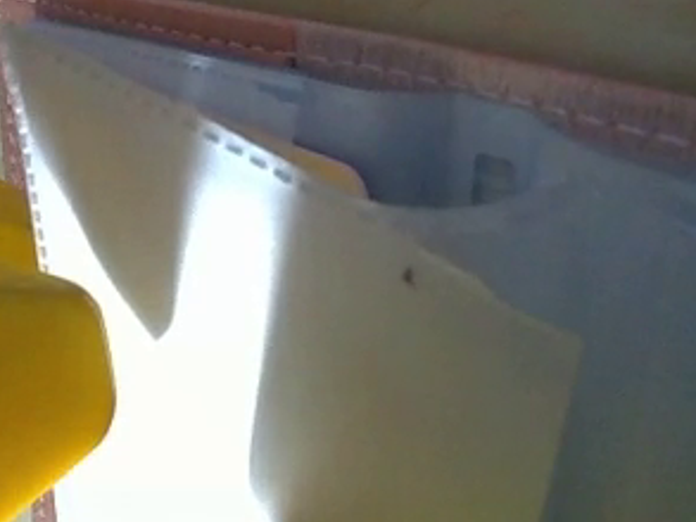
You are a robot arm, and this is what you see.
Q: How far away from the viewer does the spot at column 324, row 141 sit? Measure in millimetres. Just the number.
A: 84
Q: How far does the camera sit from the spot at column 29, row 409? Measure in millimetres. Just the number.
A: 76
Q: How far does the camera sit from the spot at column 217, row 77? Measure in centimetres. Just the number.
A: 9.1
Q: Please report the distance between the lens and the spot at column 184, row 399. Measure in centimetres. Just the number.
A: 10.4
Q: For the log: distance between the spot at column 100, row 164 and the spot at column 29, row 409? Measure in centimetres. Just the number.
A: 3.6
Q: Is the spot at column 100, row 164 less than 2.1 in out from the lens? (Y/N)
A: N
